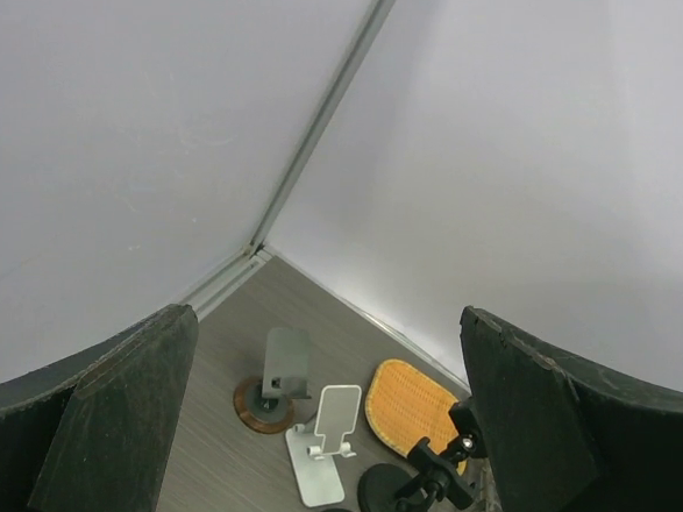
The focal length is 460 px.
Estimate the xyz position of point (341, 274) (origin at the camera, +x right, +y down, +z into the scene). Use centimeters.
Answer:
(0.0, 3.9, 98.4)

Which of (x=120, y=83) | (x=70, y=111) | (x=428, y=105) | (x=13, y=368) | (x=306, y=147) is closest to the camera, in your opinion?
(x=70, y=111)

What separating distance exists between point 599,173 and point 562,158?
0.208 feet

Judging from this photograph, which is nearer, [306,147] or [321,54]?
[321,54]

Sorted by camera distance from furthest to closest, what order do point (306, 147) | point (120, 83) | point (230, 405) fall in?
point (306, 147) → point (230, 405) → point (120, 83)

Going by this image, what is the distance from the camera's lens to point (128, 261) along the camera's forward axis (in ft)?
1.80

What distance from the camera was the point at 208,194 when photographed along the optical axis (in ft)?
2.09

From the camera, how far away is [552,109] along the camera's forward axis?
0.73 metres

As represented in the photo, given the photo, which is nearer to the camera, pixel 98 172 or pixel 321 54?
pixel 98 172

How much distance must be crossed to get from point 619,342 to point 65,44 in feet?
3.07

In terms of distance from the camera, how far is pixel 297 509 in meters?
0.58

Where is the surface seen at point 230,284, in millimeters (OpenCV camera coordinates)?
(-207, 53, 853)

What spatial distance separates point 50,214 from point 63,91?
114 millimetres

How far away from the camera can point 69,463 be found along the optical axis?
7.5cm

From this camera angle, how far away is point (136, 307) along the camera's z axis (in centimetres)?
66.0

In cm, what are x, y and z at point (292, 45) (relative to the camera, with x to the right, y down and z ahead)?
(-6.2, -26.7, 58.0)

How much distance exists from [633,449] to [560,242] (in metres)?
0.82

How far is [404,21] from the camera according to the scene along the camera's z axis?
750 mm

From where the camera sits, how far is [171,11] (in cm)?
35.4

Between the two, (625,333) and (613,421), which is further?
(625,333)

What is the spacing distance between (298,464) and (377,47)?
0.67 m

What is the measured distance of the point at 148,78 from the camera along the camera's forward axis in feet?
1.24

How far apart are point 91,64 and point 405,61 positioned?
57.2 centimetres
